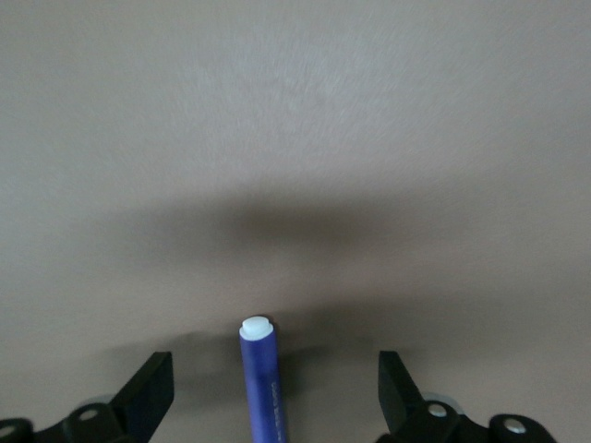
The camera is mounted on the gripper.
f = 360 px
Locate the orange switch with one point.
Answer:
Not in view.
Is there a pen in this image? Write 1 for yes and 0 for no.
Answer:
1
nearer the camera? pixel <318, 310> or pixel <88, 412>
Answer:
Pixel <88, 412>.
